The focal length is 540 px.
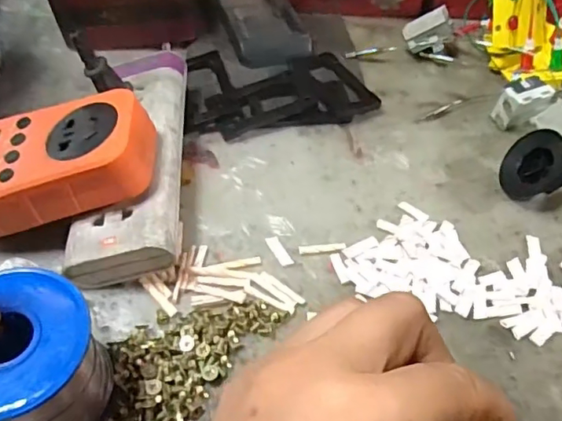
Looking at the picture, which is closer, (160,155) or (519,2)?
(160,155)

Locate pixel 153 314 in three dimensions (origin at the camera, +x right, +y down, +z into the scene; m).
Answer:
(-0.069, 0.057, 0.296)

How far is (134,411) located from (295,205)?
16.0 cm

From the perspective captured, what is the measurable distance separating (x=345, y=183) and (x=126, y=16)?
0.720ft

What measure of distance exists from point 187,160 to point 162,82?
0.054 m

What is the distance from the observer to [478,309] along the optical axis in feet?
0.999

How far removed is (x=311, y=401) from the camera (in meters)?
0.141

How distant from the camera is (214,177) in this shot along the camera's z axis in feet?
1.192

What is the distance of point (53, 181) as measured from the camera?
0.280 m

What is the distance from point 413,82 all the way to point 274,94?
119mm

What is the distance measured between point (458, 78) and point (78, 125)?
0.304 m

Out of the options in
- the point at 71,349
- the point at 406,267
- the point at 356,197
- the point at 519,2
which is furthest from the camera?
the point at 519,2

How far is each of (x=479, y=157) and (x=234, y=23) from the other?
0.748 feet

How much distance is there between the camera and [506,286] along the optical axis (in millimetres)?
316

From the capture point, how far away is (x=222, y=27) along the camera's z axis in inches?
18.29

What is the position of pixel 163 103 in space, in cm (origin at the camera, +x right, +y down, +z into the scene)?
(-7.6, -6.9, 35.0)

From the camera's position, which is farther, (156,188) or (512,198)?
(512,198)

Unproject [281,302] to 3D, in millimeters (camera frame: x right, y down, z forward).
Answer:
(1, 52, 303)

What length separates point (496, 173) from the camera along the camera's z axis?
0.378m

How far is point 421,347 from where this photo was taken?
0.175m

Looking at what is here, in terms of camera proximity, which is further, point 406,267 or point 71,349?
point 406,267

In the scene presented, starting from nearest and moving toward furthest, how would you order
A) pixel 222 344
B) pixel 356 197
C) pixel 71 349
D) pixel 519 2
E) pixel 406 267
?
pixel 71 349 < pixel 222 344 < pixel 406 267 < pixel 356 197 < pixel 519 2

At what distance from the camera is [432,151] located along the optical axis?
39.3 centimetres
